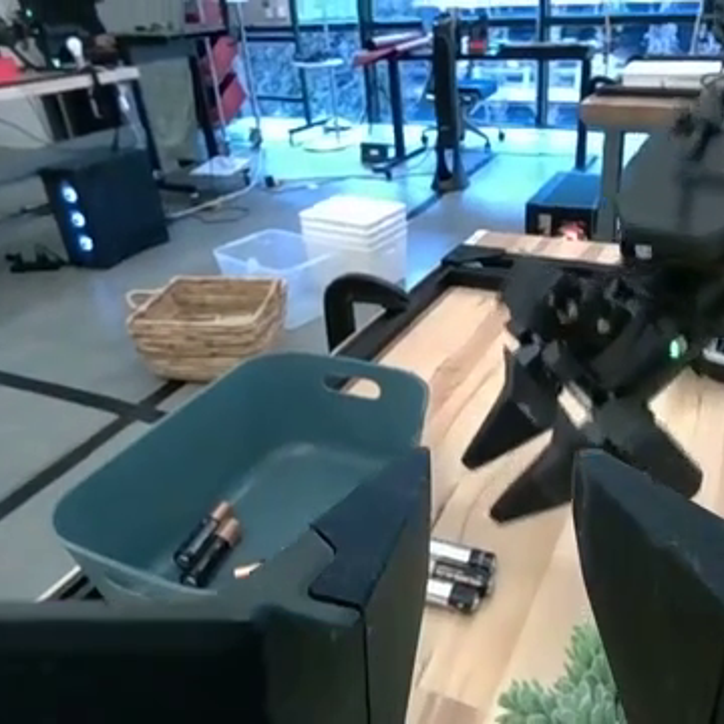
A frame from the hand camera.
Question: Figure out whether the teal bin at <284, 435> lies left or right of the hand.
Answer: It's left for the teal bin at <284, 435>.

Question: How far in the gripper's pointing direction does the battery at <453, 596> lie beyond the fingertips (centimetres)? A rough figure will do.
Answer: 20 cm in the pointing direction.

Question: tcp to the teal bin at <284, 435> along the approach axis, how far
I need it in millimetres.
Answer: The teal bin at <284, 435>: 342 mm.

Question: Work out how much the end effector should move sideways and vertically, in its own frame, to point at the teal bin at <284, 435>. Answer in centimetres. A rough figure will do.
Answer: Shift 13 cm left and 16 cm down.

